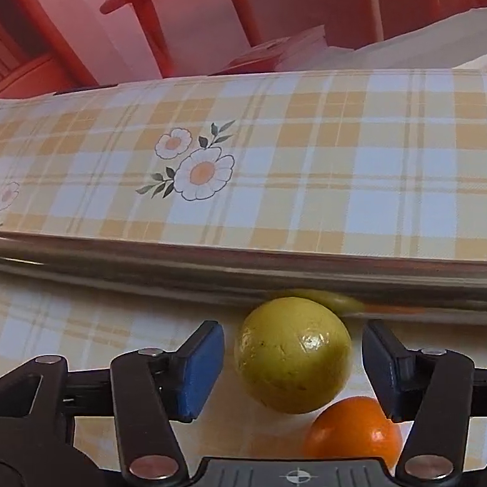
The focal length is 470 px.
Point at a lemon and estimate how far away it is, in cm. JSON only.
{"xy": [294, 347], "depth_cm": 16.7}
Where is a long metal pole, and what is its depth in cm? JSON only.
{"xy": [486, 293], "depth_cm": 17.4}
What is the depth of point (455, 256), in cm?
21.2
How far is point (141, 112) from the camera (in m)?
0.331
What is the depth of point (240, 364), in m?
0.177
